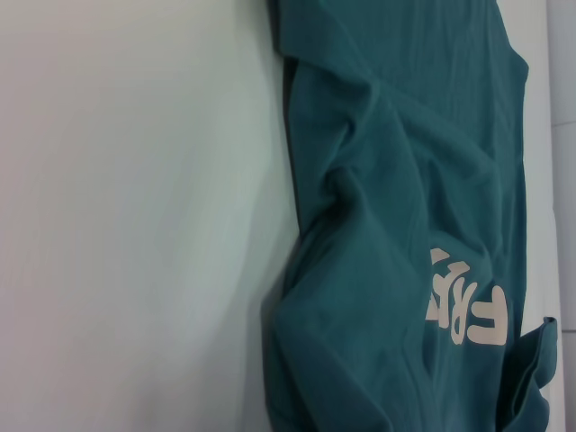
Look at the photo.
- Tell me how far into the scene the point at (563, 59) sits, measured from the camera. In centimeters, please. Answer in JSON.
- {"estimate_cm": 106.8}
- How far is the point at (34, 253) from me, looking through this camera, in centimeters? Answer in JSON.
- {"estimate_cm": 13.6}
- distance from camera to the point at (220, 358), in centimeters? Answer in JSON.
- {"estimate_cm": 19.0}
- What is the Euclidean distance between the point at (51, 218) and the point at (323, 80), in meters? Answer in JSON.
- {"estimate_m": 0.132}
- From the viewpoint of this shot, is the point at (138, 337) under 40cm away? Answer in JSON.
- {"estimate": true}
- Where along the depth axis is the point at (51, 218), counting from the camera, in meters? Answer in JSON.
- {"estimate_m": 0.141}
